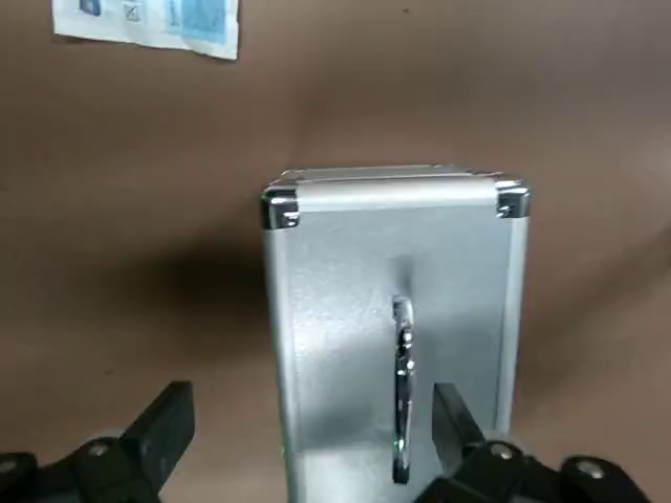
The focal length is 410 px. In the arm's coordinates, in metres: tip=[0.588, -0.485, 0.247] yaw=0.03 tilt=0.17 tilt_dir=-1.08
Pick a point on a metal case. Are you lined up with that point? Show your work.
Metal case: at (364, 241)
Where the gripper would land: (314, 300)
Gap right in the picture ~ 0.030 m
Gap up in the picture ~ 0.035 m
Picture right, in the arm's axes = (cos(yaw), sin(yaw)) = (cos(0.03), sin(0.03)) = (1.000, 0.030)
Picture up, in the arm's axes = (-sin(yaw), cos(yaw)) = (-0.030, 1.000)
Move = gap right * picture right + gap up * picture up = 0.030 * (1.000, 0.030) + 0.035 * (-0.030, 1.000) = (0.029, 0.036) m
New position = tip + move = (0.588, -0.485) + (0.029, 0.036) = (0.617, -0.449) m
Length of the move = sqrt(0.029**2 + 0.036**2) = 0.046 m
Lined up (within 0.02 m)? 0.046 >= 0.02, so no
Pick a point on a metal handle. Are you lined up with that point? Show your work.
Metal handle: at (404, 371)
Where the gripper would land: (314, 300)
Gap right in the picture ~ 0.052 m
Gap up in the picture ~ -0.038 m
Picture right, in the arm's axes = (cos(yaw), sin(yaw)) = (cos(0.03), sin(0.03)) = (1.000, 0.030)
Picture up, in the arm's axes = (-sin(yaw), cos(yaw)) = (-0.030, 1.000)
Move = gap right * picture right + gap up * picture up = 0.052 * (1.000, 0.030) + (-0.038) * (-0.030, 1.000) = (0.053, -0.036) m
New position = tip + move = (0.588, -0.485) + (0.053, -0.036) = (0.641, -0.521) m
Length of the move = sqrt(0.053**2 + (-0.036)**2) = 0.064 m
Lined up (within 0.02 m)? 0.064 >= 0.02, so no
